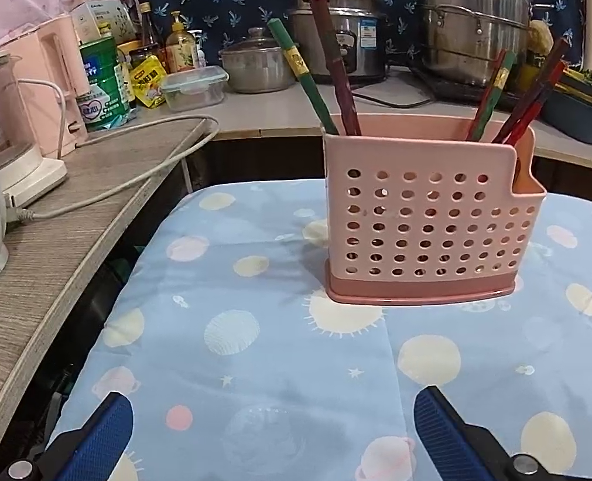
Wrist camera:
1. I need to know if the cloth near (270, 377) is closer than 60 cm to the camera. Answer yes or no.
yes
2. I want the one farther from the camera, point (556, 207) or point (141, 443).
point (556, 207)
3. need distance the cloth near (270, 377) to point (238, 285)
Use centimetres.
10.5 cm
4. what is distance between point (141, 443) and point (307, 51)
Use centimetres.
84.4 cm
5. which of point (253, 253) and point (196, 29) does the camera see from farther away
point (196, 29)
